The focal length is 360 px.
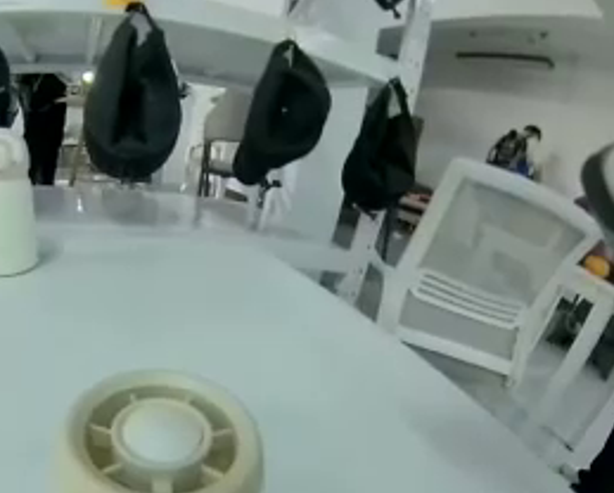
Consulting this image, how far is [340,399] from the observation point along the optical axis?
22.5 centimetres

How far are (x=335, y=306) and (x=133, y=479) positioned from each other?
1.097ft

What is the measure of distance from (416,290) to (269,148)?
59.1cm

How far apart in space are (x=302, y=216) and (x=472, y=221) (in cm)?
53.5

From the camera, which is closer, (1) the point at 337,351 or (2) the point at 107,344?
(2) the point at 107,344

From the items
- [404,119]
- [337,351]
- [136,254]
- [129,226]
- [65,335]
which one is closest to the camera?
[65,335]

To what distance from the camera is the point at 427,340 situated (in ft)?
3.271

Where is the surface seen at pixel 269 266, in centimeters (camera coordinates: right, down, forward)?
(-4.7, 2.5, 47.4)

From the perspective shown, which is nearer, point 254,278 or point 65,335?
point 65,335

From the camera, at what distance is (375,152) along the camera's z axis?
81.5 centimetres

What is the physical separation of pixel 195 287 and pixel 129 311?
0.087 meters

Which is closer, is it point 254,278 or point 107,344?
point 107,344

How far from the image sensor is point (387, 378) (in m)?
0.271

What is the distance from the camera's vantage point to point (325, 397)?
22.3 centimetres

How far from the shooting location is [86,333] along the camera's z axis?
0.216 metres

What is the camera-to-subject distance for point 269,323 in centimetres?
30.8

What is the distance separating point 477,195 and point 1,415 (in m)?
0.991

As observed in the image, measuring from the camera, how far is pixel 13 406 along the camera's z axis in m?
0.129

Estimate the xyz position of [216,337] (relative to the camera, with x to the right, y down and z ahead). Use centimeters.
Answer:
(-6.6, 6.7, 26.0)

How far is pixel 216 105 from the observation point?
1.513 metres

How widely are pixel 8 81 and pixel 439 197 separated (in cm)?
89.0

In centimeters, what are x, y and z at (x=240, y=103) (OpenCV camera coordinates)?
(-22.4, -55.3, 142.4)

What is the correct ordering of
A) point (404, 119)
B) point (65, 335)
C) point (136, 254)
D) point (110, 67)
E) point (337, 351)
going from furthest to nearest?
point (404, 119) > point (110, 67) > point (136, 254) > point (337, 351) > point (65, 335)
